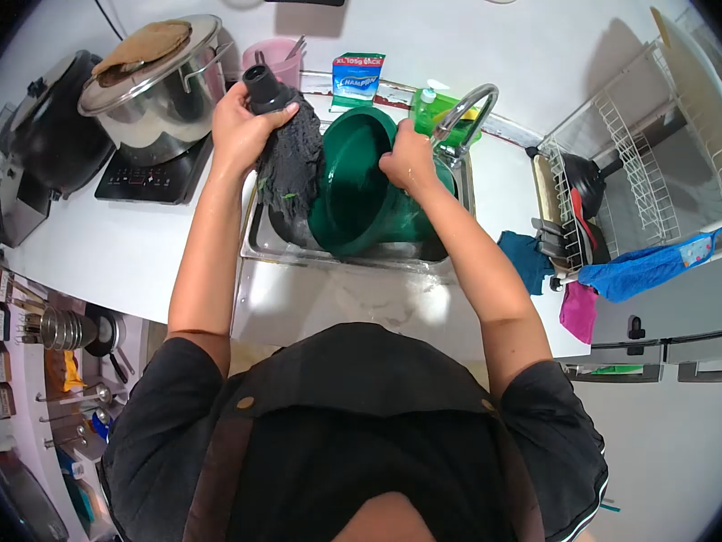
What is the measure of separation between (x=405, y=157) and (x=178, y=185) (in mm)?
420

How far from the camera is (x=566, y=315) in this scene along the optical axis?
0.524 metres

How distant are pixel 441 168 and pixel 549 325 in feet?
1.416

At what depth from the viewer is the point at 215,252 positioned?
0.260m

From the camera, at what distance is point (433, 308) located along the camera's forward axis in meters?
0.495

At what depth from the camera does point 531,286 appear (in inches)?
20.74

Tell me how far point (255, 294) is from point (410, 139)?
1.156ft

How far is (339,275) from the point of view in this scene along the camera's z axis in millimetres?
488

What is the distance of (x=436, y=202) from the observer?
0.328 m

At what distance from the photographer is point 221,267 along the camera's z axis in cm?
27.2

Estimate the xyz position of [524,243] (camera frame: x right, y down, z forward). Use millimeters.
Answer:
(365, -62, 538)

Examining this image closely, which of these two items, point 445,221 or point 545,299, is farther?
point 545,299

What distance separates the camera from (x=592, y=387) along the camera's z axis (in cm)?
88.1

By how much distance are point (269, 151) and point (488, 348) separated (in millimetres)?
361

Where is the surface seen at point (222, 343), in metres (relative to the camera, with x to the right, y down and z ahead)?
(-0.168, 0.088, 0.296)

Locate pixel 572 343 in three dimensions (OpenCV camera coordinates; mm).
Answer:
(522, 177, 518)

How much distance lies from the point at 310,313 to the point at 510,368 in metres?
0.328

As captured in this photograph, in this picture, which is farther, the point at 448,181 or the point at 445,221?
the point at 448,181

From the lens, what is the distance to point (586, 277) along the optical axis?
0.389 m

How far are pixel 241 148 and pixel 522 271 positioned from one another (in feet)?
1.853
